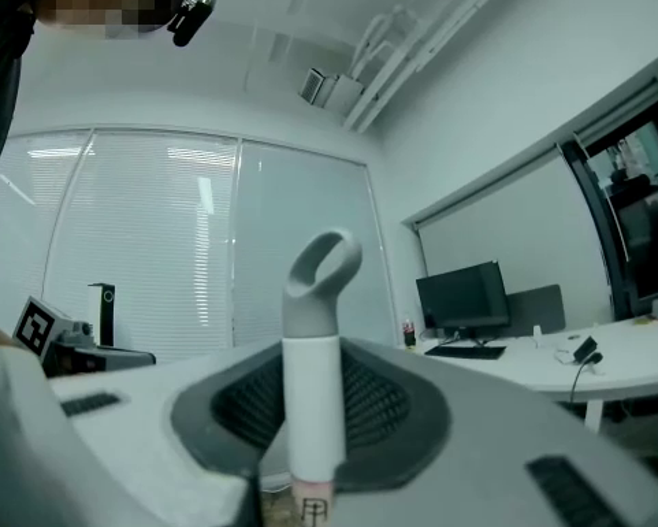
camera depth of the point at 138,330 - 0.839 m.
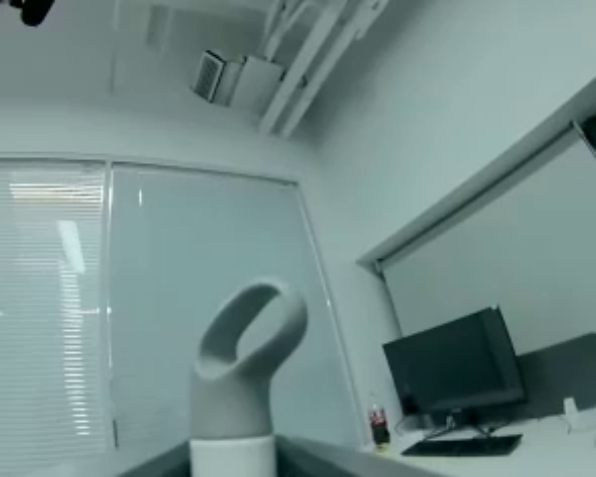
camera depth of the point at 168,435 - 0.935 m.
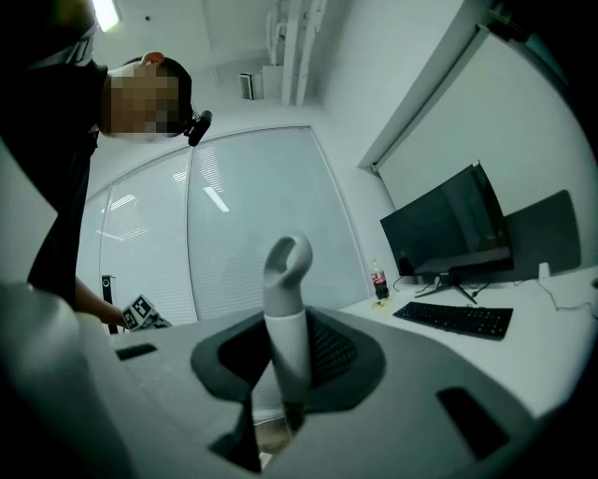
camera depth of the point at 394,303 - 0.603 m.
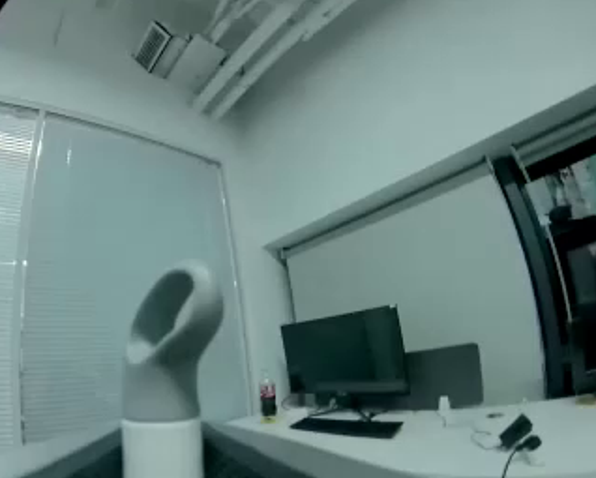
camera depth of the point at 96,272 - 0.966 m.
